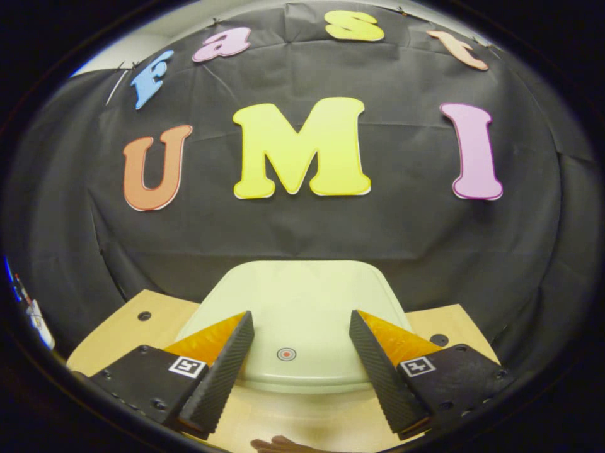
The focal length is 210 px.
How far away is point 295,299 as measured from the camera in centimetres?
19.6

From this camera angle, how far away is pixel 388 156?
409 millimetres

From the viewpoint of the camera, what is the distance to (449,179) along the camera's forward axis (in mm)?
368

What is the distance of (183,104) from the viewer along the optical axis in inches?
16.94

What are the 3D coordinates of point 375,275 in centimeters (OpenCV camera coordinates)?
(9.4, 7.0, 23.7)

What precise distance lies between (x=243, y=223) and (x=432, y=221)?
0.474 meters

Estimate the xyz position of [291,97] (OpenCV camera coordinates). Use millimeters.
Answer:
(-29, -381, 417)

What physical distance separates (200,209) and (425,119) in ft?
2.104

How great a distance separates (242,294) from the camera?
20.5cm

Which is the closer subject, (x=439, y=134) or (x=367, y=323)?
(x=367, y=323)

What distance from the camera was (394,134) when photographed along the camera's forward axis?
39.0cm

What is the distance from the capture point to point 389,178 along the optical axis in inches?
16.57

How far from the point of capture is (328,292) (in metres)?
0.206

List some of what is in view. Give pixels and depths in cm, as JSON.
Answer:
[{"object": "lid", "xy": [301, 296], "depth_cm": 20.2}]

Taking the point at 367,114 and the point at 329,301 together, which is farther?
the point at 367,114

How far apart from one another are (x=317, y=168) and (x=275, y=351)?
0.424m

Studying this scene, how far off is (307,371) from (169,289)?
0.693 meters

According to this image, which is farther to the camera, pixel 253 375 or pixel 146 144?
pixel 146 144
